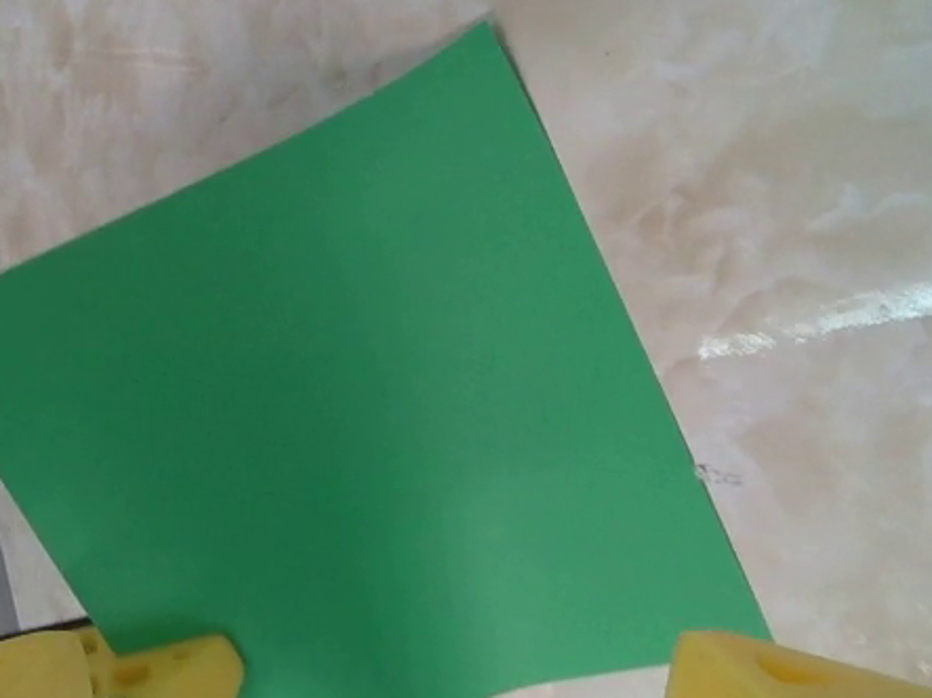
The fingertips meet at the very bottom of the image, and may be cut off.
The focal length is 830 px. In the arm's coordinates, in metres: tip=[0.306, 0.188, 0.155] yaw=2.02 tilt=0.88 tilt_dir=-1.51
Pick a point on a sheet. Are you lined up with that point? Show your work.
Sheet: pixel (333, 455)
Spot straight below the gripper: (851, 445)
Offset right in the picture ≈ -0.118 m
Offset up in the picture ≈ -0.014 m
Picture right, in the arm's axes = (cos(yaw), sin(yaw)) = (cos(2.02), sin(2.02)) = (-0.434, 0.901)
Picture up, in the arm's axes = (-sin(yaw), cos(yaw)) = (-0.901, -0.434)
Move = offset right · picture right + offset up · picture up = -0.118 · (-0.434, 0.901) + (-0.014) · (-0.901, -0.434) = (0.064, -0.100) m
New position = tip + move = (0.306, 0.188) + (0.064, -0.100) = (0.370, 0.088) m
Distance to move = √(0.064² + (-0.100)²) = 0.119 m
Lined up (within 0.02 m)? 0.119 ≥ 0.02, so no
